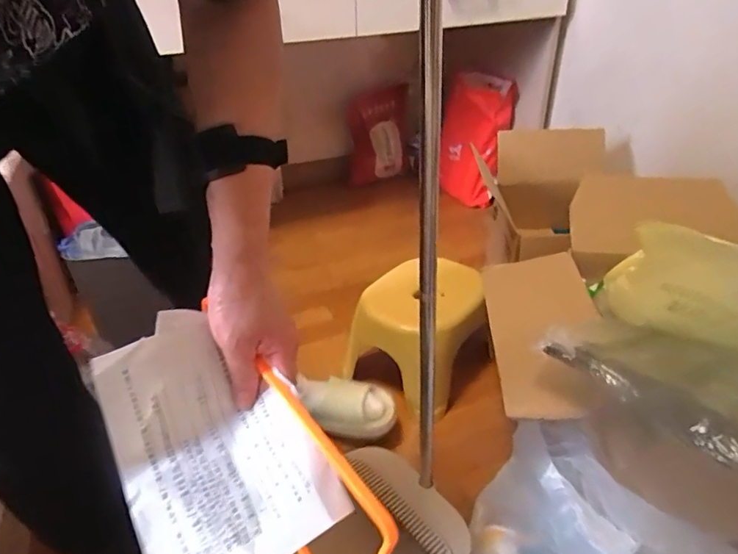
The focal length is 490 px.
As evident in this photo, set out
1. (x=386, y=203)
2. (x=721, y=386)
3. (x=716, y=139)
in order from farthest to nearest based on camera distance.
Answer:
(x=386, y=203) > (x=716, y=139) > (x=721, y=386)

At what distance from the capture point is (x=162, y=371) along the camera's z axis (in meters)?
0.353

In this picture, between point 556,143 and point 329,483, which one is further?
point 556,143

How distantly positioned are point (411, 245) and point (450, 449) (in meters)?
0.947

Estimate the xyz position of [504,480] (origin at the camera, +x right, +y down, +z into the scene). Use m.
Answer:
(0.198, 0.301, 0.745)

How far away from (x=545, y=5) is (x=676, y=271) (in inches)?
42.62

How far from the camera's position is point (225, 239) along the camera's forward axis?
1.201ft

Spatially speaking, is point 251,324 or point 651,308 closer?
point 251,324

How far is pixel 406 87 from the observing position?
184.4 centimetres

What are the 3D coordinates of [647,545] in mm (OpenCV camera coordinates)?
(316, 307, 587)

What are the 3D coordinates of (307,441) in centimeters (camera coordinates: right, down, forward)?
(-4.5, 11.6, 34.5)

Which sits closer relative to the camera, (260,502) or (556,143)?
(260,502)

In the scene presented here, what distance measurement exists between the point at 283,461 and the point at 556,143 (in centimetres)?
132.7

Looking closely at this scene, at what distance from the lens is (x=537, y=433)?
0.659m

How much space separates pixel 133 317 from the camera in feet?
3.030

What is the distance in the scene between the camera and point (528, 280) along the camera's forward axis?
0.815 meters

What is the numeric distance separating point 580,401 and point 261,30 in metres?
0.525

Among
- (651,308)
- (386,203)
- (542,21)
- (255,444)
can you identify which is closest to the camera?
(255,444)

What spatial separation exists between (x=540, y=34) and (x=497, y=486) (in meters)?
1.235

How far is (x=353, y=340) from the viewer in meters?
0.980

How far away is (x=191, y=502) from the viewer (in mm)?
324

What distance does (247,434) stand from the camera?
1.195 ft

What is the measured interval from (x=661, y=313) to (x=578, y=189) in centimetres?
74.7
